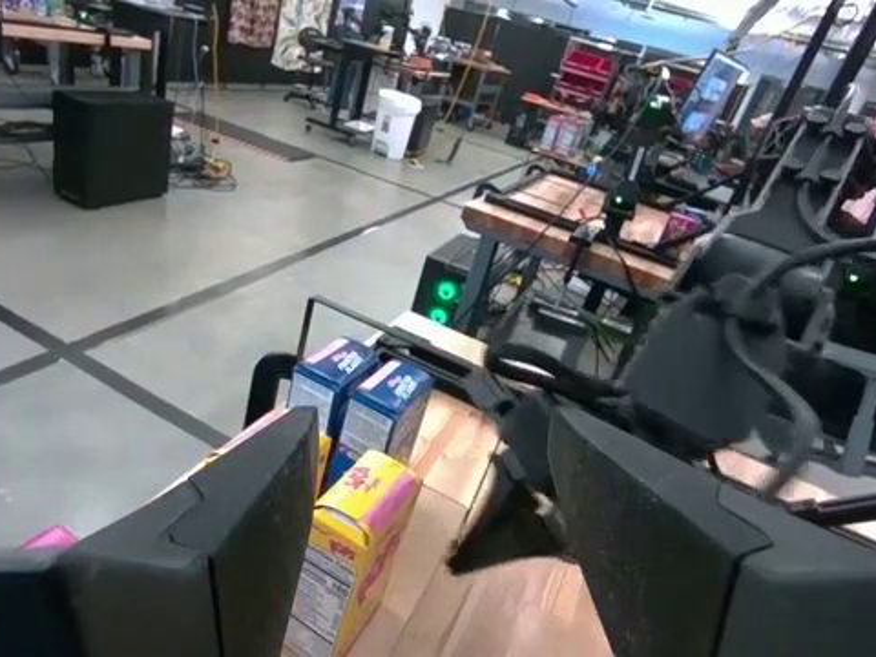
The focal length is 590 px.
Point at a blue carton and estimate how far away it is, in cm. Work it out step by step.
Pixel: (325, 376)
Opposite edges: (297, 365), (349, 392)
Size in the image = sqrt((349 - 297)^2 + (392 - 365)^2) = 59 px
Real size ≈ 4.5 cm
Depth = focal length * real size / size in the image = 590 * 4.5 / 59 = 45.0 cm
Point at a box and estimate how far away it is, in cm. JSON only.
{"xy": [367, 504], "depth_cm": 33.5}
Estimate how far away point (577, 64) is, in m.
4.942
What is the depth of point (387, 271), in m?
3.414
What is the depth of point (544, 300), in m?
2.745
